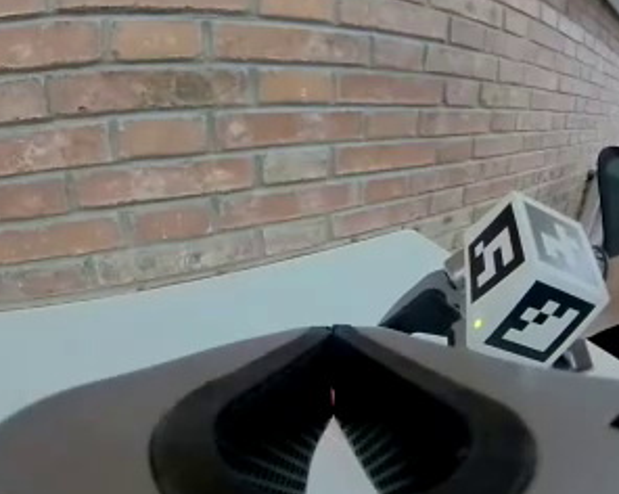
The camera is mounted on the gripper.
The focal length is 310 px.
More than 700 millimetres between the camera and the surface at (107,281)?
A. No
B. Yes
A
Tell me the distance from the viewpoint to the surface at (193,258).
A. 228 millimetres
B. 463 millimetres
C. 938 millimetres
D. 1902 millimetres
B
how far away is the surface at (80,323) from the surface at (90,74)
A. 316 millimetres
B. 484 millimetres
A
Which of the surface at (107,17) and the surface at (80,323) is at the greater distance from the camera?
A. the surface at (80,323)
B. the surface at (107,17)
A
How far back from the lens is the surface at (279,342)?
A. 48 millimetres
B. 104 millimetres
B
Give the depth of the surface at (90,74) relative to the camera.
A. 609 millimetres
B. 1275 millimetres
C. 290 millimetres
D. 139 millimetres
C
